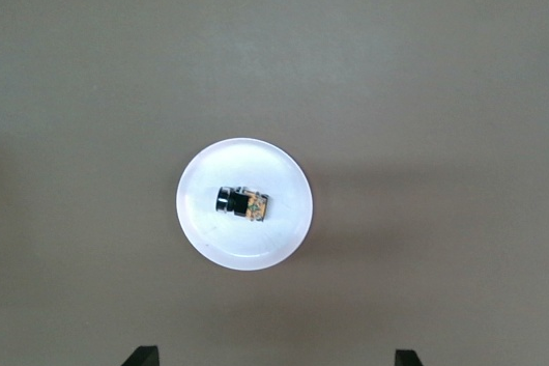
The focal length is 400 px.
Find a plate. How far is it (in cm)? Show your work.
Pixel: (238, 243)
Edges: (176, 204), (312, 204)
Apparent size = 312 - 176 = 136 px
Real size ≈ 18.5 cm
Depth = focal length * real size / apparent size = 400 * 18.5 / 136 = 54.4 cm
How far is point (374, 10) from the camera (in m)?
0.500
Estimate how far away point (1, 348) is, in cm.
62.0
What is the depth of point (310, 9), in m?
0.500
